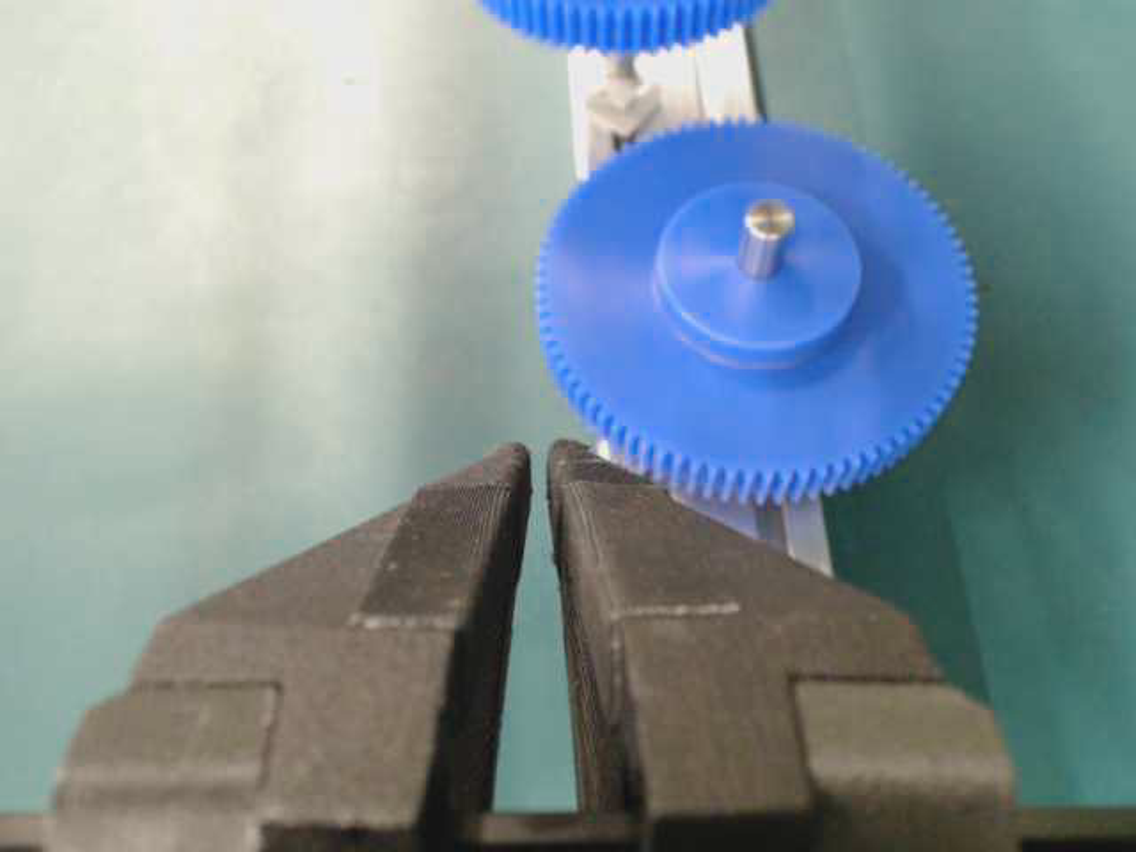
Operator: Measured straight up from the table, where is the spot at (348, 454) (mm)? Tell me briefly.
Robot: Its height is 0 mm.
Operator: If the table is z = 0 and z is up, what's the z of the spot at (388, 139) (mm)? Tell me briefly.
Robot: Its height is 0 mm.
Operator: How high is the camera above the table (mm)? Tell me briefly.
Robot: The camera is at 311 mm.
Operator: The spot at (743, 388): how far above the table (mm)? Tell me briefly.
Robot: It's 51 mm up.
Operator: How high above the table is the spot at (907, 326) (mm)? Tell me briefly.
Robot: It's 53 mm up.
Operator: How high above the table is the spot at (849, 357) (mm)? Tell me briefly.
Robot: It's 52 mm up.
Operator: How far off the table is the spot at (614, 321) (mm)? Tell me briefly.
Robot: It's 52 mm up.
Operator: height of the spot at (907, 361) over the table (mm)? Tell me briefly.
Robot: It's 52 mm up.
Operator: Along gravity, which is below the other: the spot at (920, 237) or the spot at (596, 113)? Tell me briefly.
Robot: It's the spot at (596, 113).
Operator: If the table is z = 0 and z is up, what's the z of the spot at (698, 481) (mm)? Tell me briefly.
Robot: It's 43 mm up.
